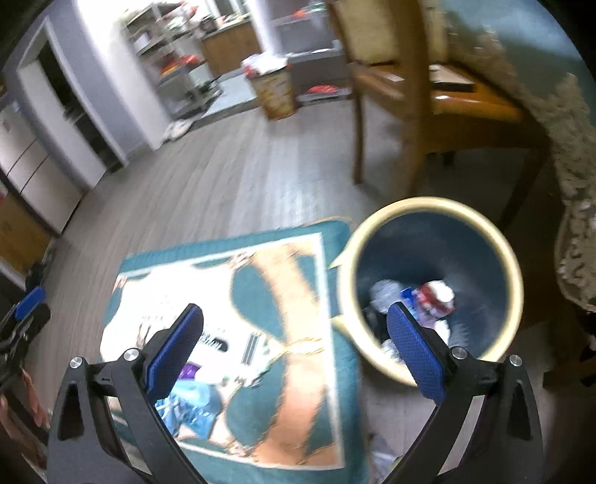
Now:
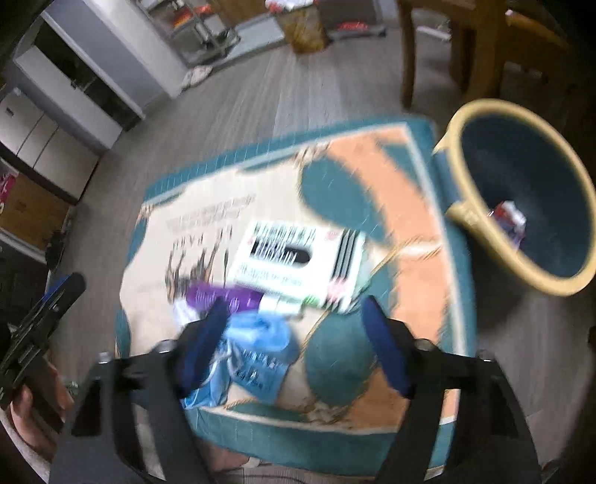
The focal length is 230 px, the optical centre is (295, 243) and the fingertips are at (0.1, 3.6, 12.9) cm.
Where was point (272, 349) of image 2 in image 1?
[205, 404]
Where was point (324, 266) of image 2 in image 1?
[236, 355]
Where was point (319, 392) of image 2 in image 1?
[236, 435]
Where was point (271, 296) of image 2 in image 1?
[204, 370]
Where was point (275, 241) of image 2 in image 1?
[209, 332]
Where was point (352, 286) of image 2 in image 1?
[254, 371]
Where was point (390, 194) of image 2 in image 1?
[293, 301]
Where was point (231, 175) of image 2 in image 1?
[185, 267]
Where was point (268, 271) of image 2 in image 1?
[202, 353]
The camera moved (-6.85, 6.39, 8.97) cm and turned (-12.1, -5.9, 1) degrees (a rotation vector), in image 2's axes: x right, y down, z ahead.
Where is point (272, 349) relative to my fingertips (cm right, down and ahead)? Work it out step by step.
Same point in image 1: (205, 404)
Lens distortion: too large to triangulate
Depth by eye ≈ 16.3 cm
Right of the camera ≈ -1.8 cm
Down from the camera ≈ 8.1 cm
From the fingertips = (right, down, depth) − fingertips = (-1.8, 8.1, 16.3) − (0.1, 3.6, 12.9) = (-1.9, 4.5, 3.4) cm
If I closed now, would that point be between the fingertips? no
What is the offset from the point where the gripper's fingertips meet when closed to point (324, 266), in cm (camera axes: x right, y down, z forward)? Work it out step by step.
Same point in image 1: (236, 355)
Lens distortion: too large to triangulate
Depth by eye ≈ 19.8 cm
Right of the camera = (x − centre x) × depth / focal length = (324 − 295) × 19.8 / 230 = 2.5 cm
Down from the camera = (y − centre y) × depth / focal length = (266 − 243) × 19.8 / 230 = 2.0 cm
From the fingertips = (right, down, depth) − fingertips = (2.5, 2.0, 19.8) − (0.1, 3.6, 12.9) = (2.4, -1.6, 6.9) cm
If I closed now, would that point be between the fingertips? no
